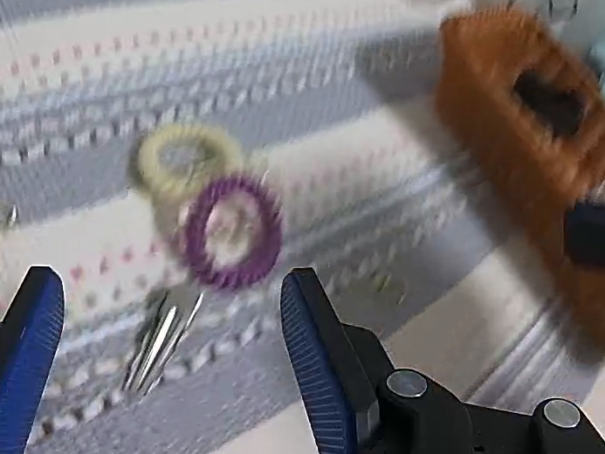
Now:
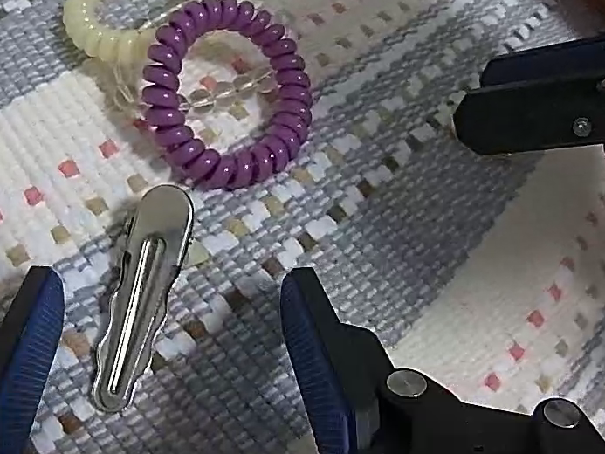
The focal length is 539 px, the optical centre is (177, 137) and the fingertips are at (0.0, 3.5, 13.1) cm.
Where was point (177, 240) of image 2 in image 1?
[187, 313]
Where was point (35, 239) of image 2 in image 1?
[102, 294]
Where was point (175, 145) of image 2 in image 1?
[193, 256]
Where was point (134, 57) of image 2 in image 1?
[177, 198]
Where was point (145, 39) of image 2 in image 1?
[187, 189]
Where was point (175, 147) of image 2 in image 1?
[194, 257]
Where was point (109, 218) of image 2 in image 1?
[149, 292]
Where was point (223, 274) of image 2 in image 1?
[208, 339]
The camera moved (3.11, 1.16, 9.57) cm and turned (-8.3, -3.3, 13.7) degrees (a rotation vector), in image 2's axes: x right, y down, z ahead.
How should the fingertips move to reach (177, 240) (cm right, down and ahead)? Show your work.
In image 1: (187, 313)
Lens distortion: small
With the camera's turn undone = (187, 313) rotated by (8.3, 3.3, -13.7) degrees = (248, 221)
Disparity in x = 248 − 177 = 71 px
Pixels from centre = 248 − 177 = 71 px
Depth = (focal length × move right − pixels from centre × move ahead) / disparity = (539 × 3.11 − 71 × 9.57) / 71 = (1676.29 − 679.47) / 71 = 996.82 / 71 = 14.0 cm
Right of the camera = (x − centre x) × depth / focal length = (177 − 177) × 14.0 / 539 = 0.0 cm
Down from the camera = (y − centre y) × depth / focal length = (240 − 137) × 14.0 / 539 = 2.7 cm
From the fingertips = (right, down, depth) − fingertips = (0.0, 2.7, 14.0) − (0.0, 3.5, 13.1) = (0.0, -0.8, 0.9) cm
Between the fingers? maybe
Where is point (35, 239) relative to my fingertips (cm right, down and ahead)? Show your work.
In image 1: (102, 294)
Lens distortion: small
With the camera's turn undone = (102, 294) rotated by (8.3, 3.3, -13.7) degrees = (164, 221)
Disparity in x = 164 − 35 = 129 px
Pixels from centre = 164 − 177 = -13 px
Depth = (focal length × move right − pixels from centre × move ahead) / disparity = (539 × 3.11 − (-13) × 9.57) / 129 = (1676.29 − (-124.41)) / 129 = 1800.7 / 129 = 14.0 cm
Right of the camera ≈ -3.8 cm
Down from the camera ≈ 2.8 cm
From the fingertips = (right, down, depth) − fingertips = (-3.8, 2.8, 14.0) − (0.0, 3.5, 13.1) = (-3.8, -0.7, 0.9) cm
Between the fingers? maybe
